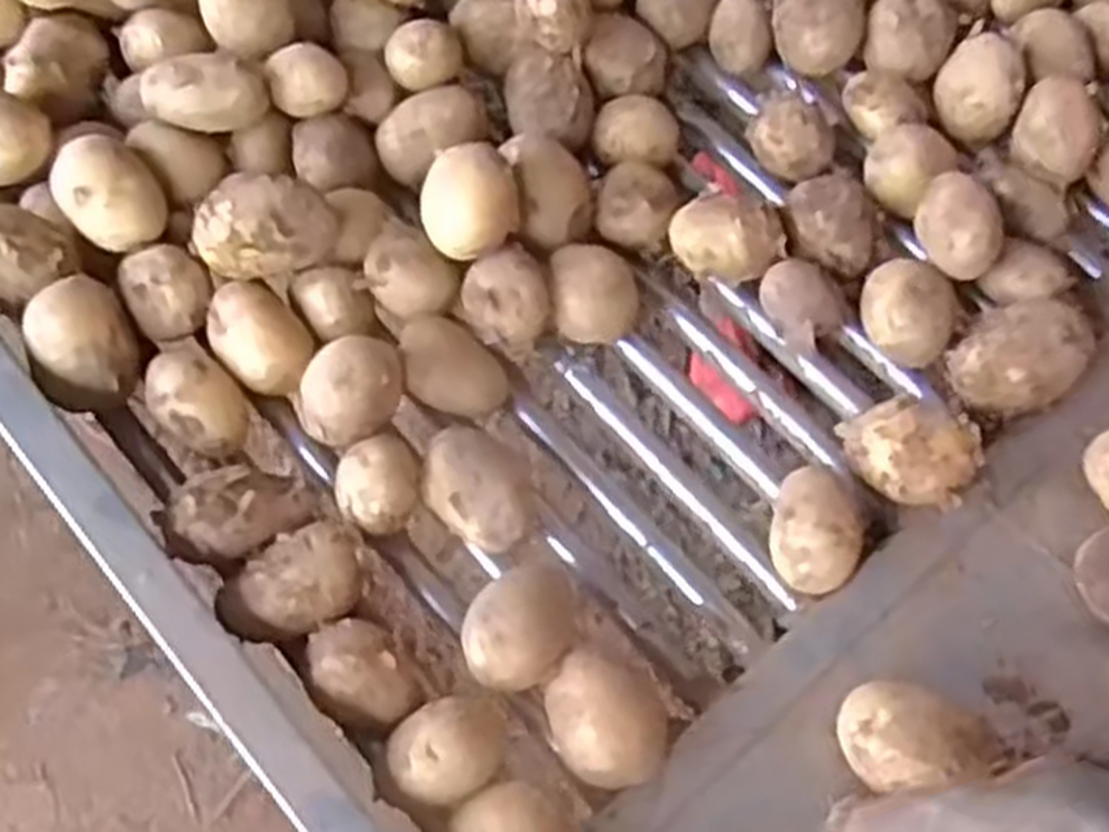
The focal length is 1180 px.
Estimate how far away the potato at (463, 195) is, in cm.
62.9
